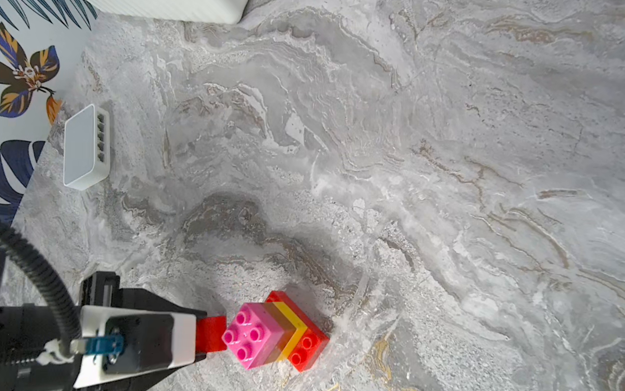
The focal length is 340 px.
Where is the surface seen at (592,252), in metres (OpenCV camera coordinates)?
(0.193, 0.037, 0.223)

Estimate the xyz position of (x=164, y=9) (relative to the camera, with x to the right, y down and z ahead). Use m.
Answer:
(-0.193, -0.223, 0.466)

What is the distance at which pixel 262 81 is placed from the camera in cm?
39.5

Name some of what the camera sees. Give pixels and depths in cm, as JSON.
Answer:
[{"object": "pink brick", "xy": [252, 334], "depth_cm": 23.2}]

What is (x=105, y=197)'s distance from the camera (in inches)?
18.39

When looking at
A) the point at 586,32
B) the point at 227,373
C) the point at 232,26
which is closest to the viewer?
the point at 586,32

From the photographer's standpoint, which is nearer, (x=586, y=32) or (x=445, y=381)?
(x=445, y=381)

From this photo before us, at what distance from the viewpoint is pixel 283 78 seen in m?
0.383

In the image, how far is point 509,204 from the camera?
0.831 ft

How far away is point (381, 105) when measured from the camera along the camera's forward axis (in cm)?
32.2

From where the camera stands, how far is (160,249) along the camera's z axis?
398 millimetres

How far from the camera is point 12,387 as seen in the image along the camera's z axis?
0.212 metres

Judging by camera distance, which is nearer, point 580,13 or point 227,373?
point 580,13

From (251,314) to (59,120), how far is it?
1.758 feet

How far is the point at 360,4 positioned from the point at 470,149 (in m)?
0.188

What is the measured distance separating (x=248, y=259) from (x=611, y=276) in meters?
0.295

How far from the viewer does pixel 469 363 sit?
0.772 feet

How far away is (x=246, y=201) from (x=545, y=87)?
0.284 meters
